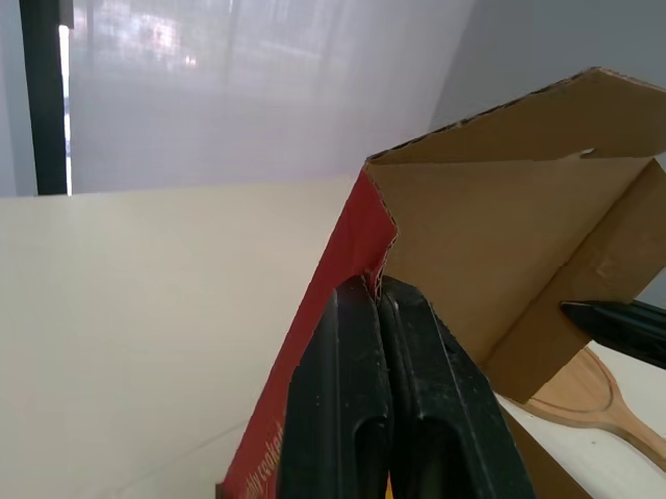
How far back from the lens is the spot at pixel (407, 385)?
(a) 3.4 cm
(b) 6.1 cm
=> b
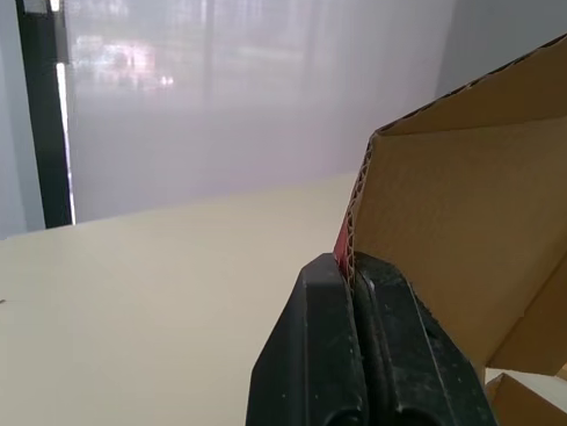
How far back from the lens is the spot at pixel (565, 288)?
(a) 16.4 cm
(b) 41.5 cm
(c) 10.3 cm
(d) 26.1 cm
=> d
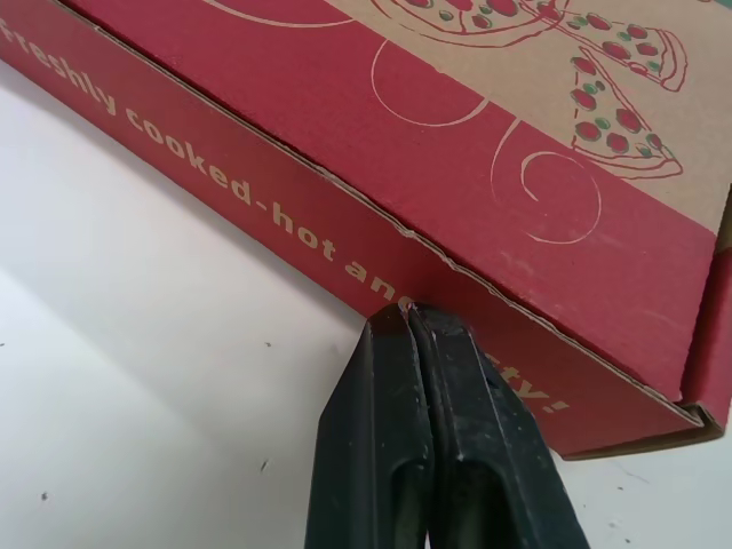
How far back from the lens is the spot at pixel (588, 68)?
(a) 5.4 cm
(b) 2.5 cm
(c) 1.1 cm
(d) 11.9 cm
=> d
